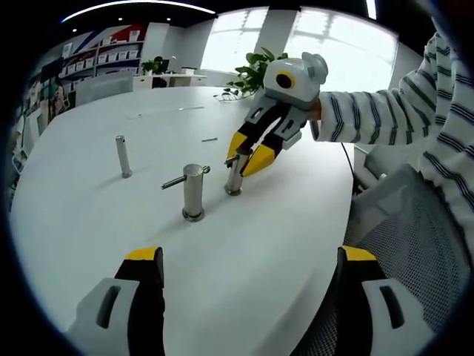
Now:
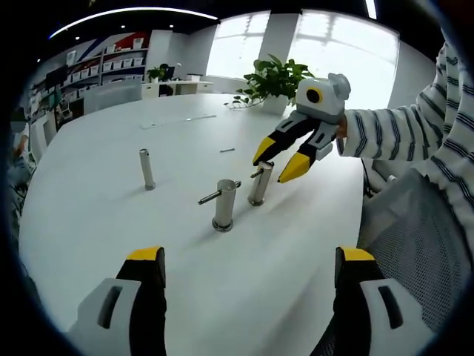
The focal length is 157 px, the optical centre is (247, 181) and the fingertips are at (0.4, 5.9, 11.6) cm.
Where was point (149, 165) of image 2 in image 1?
[125, 151]
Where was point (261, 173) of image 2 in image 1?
[237, 160]
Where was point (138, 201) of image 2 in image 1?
[115, 189]
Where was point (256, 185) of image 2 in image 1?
[232, 173]
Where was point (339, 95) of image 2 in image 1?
[314, 77]
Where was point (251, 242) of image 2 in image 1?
[223, 234]
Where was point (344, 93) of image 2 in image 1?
[319, 75]
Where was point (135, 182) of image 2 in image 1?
[115, 171]
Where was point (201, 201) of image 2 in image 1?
[164, 185]
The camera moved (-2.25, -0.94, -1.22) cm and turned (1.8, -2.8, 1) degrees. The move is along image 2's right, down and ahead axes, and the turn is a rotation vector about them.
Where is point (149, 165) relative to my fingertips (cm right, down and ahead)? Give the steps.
In image 1: (125, 151)
Lens distortion: too large to triangulate
Depth by eye ≈ 19.0 cm
Right of the camera ≈ -13.8 cm
Down from the camera ≈ -2.3 cm
From the fingertips = (right, down, depth) − fingertips = (-13.8, -2.3, 19.0) − (0.4, 5.9, 11.6) = (-14.2, -8.2, 7.4) cm
Between the fingers? no
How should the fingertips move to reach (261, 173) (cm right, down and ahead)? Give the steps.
In image 1: (237, 160)
Lens distortion: small
With the camera's turn undone = (237, 160) rotated by (-1.8, 2.8, -1) degrees = (244, 165)
Disparity in x = 244 − 261 = -17 px
Pixels from centre = 244 − 247 = -3 px
Depth = (focal length × move right − pixels from centre × move ahead) ÷ disparity = (157 × (-2.25) − (-3) × (-1.22)) ÷ (-17) = (-353.25 − 3.66) ÷ (-17) = -356.91 ÷ (-17) = 21.0 cm
Right of the camera = (x − centre x) × depth ÷ focal length = (261 − 247) × 21.0 ÷ 157 = 1.9 cm
Down from the camera = (y − centre y) × depth ÷ focal length = (173 − 181) × 21.0 ÷ 157 = -1.1 cm
From the fingertips = (right, down, depth) − fingertips = (1.9, -1.1, 21.0) − (0.4, 5.9, 11.6) = (1.5, -7.0, 9.4) cm
Between the fingers? no
